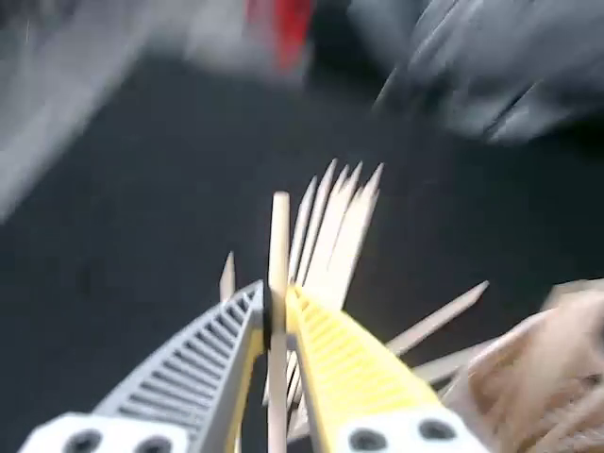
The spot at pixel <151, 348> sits 379 mm from the camera.
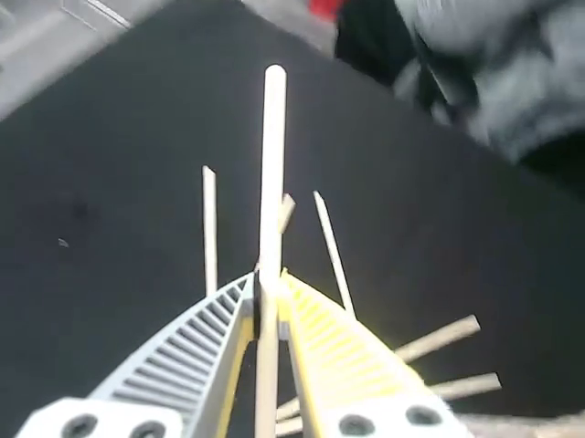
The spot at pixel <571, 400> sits 353 mm from the camera.
